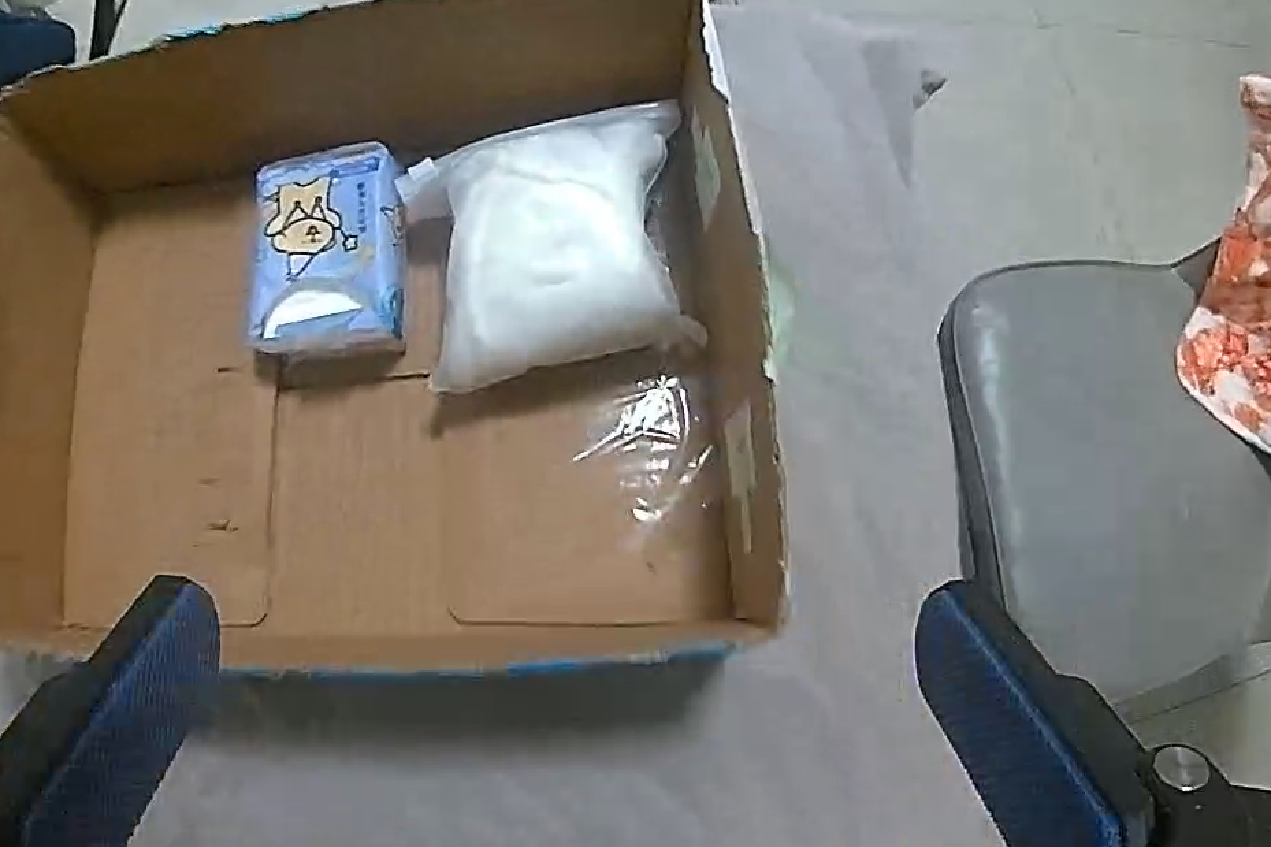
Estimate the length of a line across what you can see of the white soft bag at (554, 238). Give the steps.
Real size ≈ 10.1 cm
Endpoints: (536, 125), (574, 363)
Size in pixels = √((574 − 536)² + (363 − 125)²) = 241 px
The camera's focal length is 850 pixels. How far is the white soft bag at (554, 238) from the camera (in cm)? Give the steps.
Depth = focal length × real size / size in pixels = 850 × 10.1 / 241 = 35.6 cm
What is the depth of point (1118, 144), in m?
1.192
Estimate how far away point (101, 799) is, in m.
0.072
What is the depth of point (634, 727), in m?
0.322
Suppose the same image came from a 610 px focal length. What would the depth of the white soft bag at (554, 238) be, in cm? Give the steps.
Depth = focal length × real size / size in pixels = 610 × 10.1 / 241 = 25.6 cm
